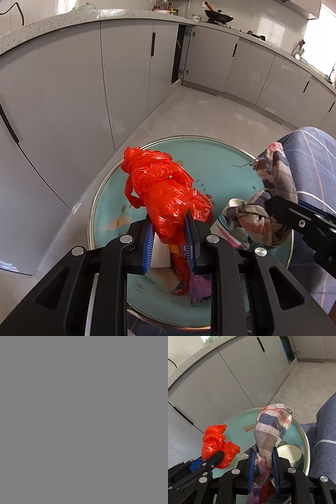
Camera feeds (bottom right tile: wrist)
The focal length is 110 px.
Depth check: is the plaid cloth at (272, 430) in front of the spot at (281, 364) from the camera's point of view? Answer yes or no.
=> yes
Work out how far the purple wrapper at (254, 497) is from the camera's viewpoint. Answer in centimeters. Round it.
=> It's about 16 centimeters away.
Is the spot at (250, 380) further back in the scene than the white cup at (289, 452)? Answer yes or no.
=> yes
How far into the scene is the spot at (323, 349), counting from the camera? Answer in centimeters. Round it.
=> Roughly 99 centimeters.
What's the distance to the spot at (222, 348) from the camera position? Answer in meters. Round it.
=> Approximately 0.53 meters.
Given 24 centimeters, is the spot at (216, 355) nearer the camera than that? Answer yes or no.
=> no
